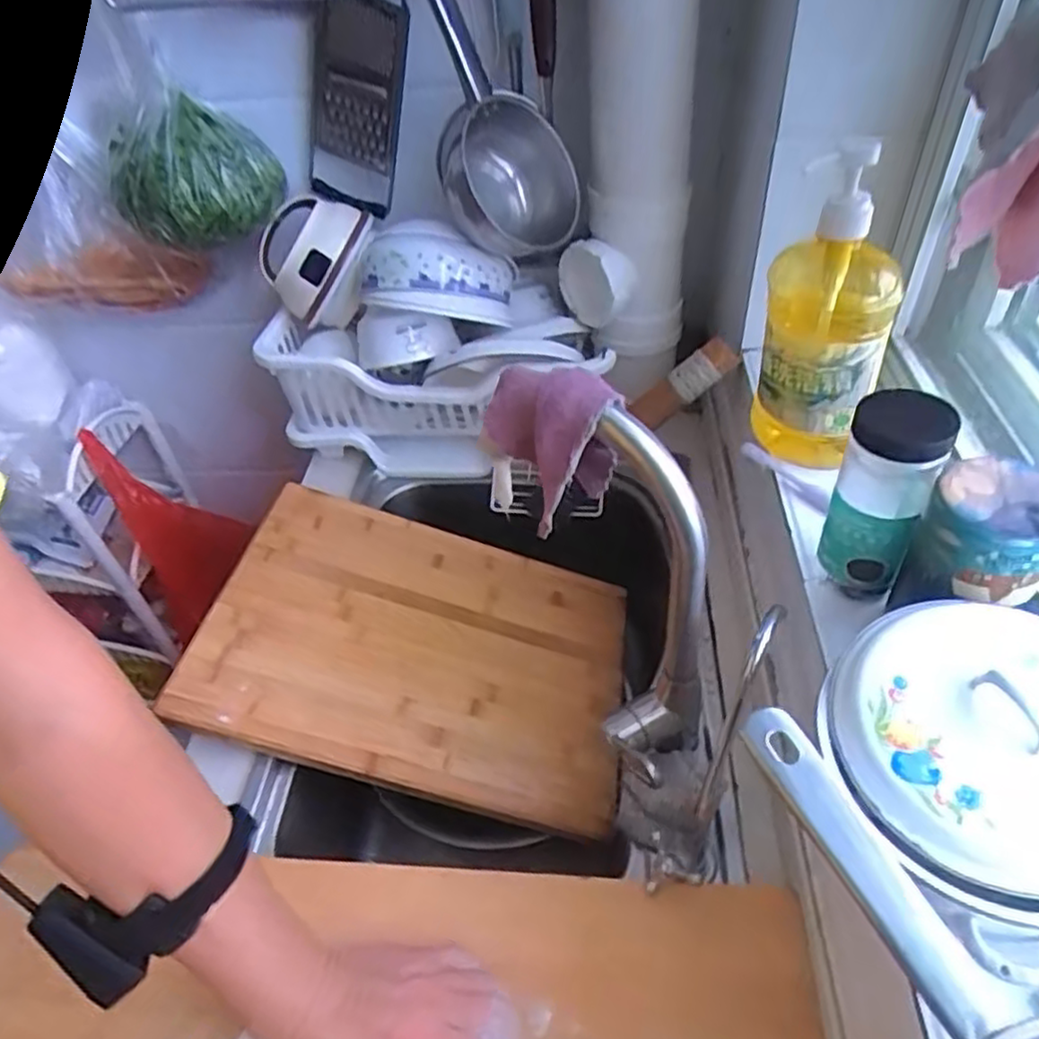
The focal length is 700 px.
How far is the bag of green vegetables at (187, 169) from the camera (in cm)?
88.4
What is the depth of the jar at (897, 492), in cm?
48.0
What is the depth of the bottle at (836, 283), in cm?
58.2
